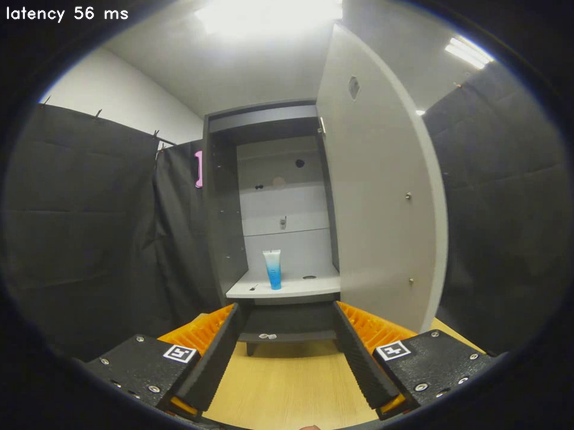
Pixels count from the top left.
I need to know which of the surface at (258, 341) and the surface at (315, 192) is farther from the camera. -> The surface at (315, 192)
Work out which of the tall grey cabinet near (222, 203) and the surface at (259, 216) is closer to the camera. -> The tall grey cabinet near (222, 203)
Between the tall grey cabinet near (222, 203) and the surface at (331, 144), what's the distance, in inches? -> 15.0 inches
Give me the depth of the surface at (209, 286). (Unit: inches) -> 39.6 inches
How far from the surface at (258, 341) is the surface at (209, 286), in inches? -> 25.2 inches
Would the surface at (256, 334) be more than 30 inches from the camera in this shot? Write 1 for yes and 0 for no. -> 0
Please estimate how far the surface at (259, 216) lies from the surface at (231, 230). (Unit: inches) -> 6.6 inches
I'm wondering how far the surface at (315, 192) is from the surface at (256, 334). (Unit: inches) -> 25.2 inches
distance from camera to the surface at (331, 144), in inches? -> 17.5 inches
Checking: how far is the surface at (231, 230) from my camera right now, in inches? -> 25.3 inches
